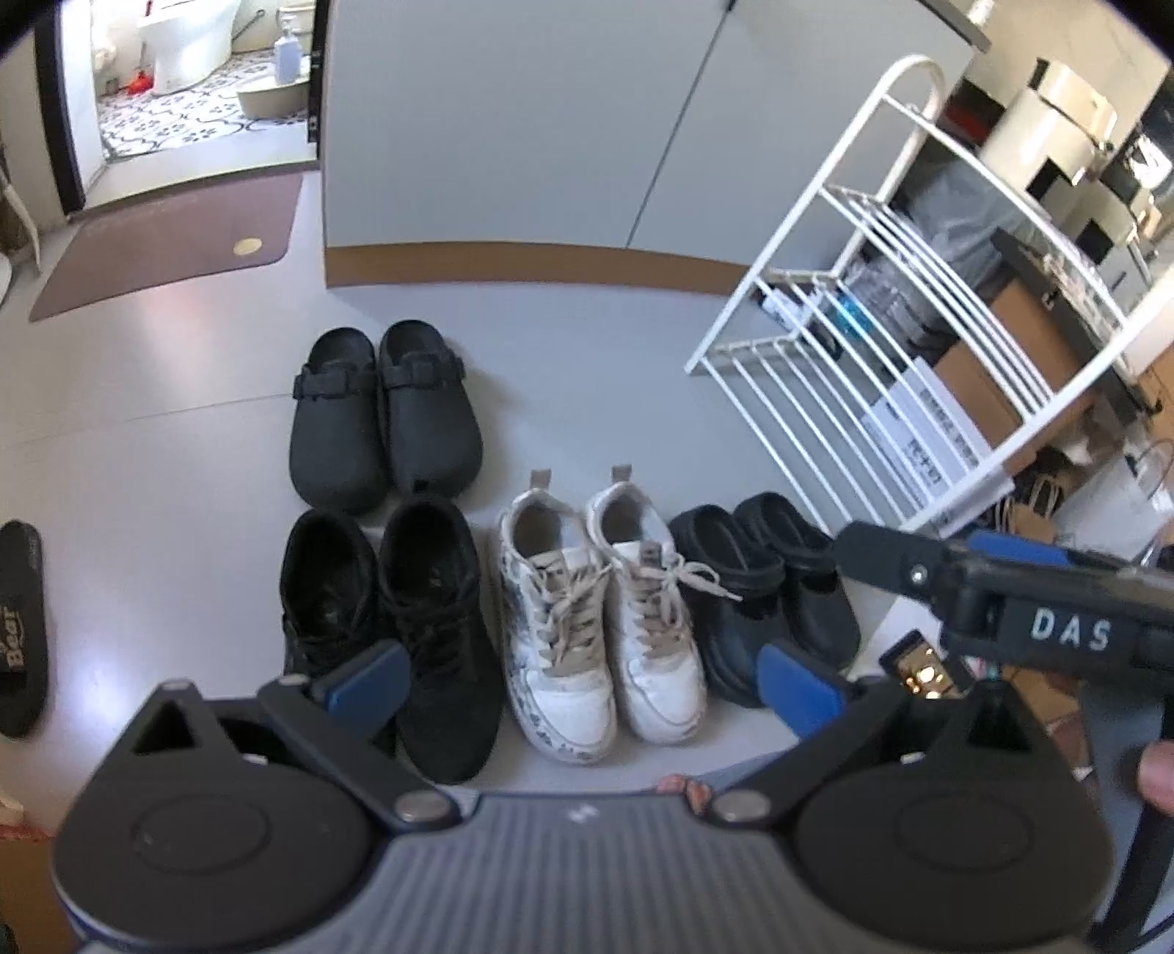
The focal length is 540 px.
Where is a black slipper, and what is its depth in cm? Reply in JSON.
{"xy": [430, 425], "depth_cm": 58.5}
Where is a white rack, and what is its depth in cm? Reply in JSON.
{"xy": [813, 405], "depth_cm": 88.6}
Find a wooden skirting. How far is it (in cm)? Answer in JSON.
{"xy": [417, 260], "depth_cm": 73.9}
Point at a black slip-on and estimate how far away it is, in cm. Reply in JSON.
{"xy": [817, 607], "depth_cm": 59.7}
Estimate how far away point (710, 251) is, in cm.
86.1
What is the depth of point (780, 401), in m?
0.863
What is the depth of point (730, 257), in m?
0.881
